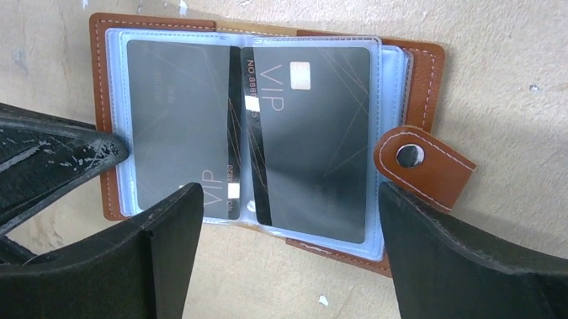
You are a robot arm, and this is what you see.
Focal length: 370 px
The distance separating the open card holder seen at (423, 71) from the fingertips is 6.8 centimeters.
